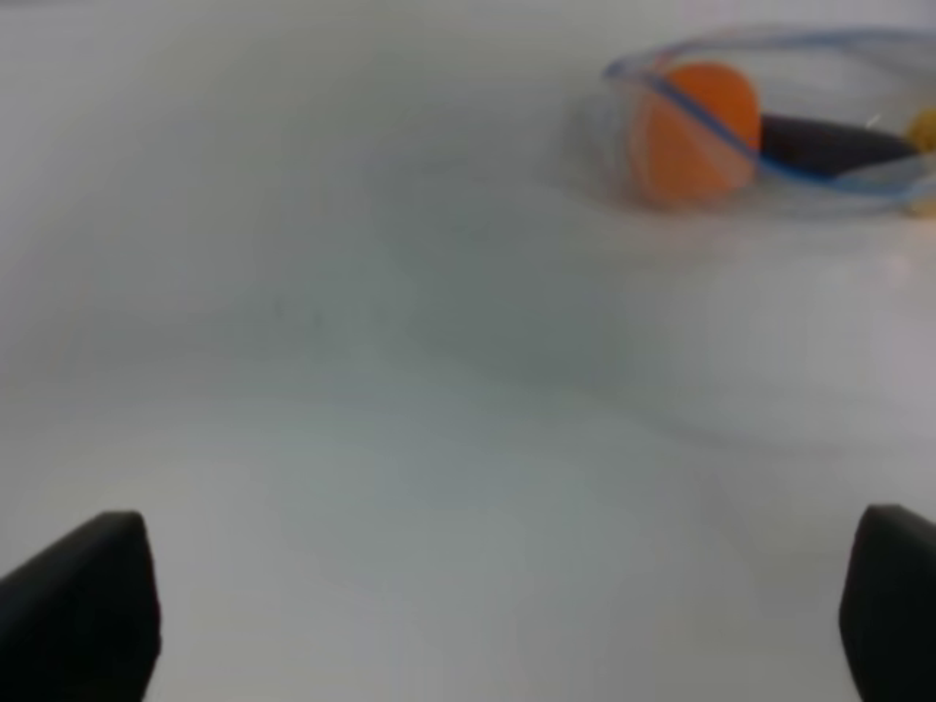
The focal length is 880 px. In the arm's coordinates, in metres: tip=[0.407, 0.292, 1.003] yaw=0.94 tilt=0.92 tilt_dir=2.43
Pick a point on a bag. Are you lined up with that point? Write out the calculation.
Bag: at (790, 132)
Where the gripper would land if lowered vertically: below the image
Offset right in the image ~ 0.202 m
Offset up in the image ~ 0.318 m
Image right, in the arm's axes = (cos(yaw), sin(yaw)) = (cos(0.94), sin(0.94)) = (0.590, 0.808)
Image up, in the arm's axes = (-sin(yaw), cos(yaw)) = (-0.808, 0.590)
Move = offset right * image right + offset up * image up = 0.202 * (0.590, 0.808) + 0.318 * (-0.808, 0.590) = (-0.138, 0.351) m
New position = tip + move = (0.407, 0.292) + (-0.138, 0.351) = (0.269, 0.643) m
Distance to move = sqrt((-0.138)**2 + 0.351**2) = 0.377 m
Lined up (within 0.02 m)? 0.377 >= 0.02, so no
